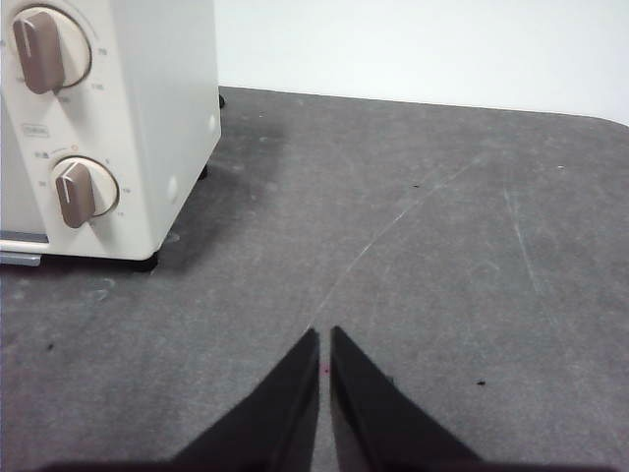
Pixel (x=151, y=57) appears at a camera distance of 250 millimeters.
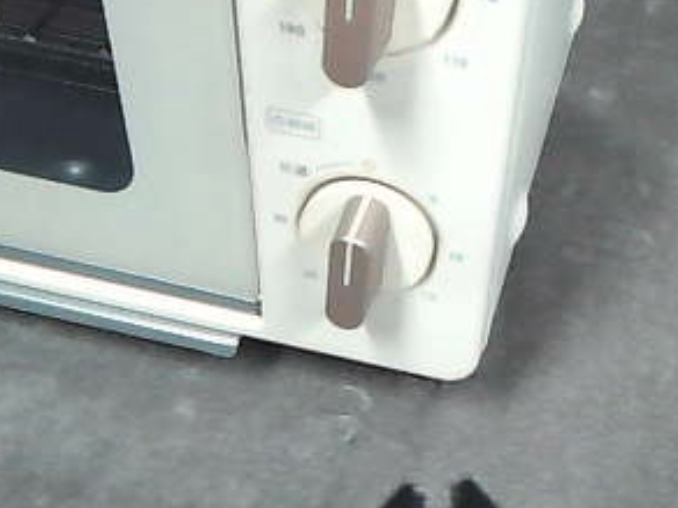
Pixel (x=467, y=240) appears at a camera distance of 259 millimeters.
